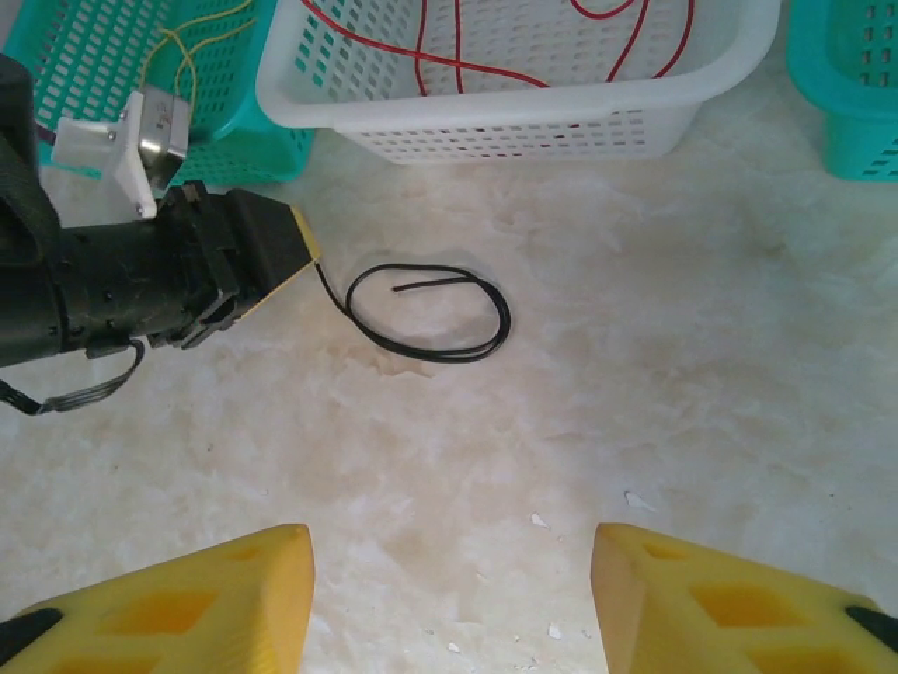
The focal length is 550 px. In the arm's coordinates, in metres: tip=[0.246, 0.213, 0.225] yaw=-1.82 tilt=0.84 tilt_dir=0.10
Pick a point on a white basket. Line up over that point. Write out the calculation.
White basket: at (323, 80)
Going straight down, the gripper lands at: (597, 537)
Error right in the picture ≈ -0.135 m
Error up in the picture ≈ 0.269 m
Picture right, in the arm's axes = (cos(yaw), sin(yaw)) = (cos(-1.82), sin(-1.82)) = (-0.247, -0.969)
Picture up, in the arm's axes = (-sin(yaw), cos(yaw)) = (0.969, -0.247)
Move = error right · picture right + error up · picture up = -0.135 · (-0.247, -0.969) + 0.269 · (0.969, -0.247) = (0.294, 0.064) m
New position = tip + move = (0.246, 0.213) + (0.294, 0.064) = (0.540, 0.277) m
Length of the move = √(0.294² + 0.064²) = 0.301 m
Lined up to begin with (within 0.02 m)? 0.301 ≥ 0.02, so no
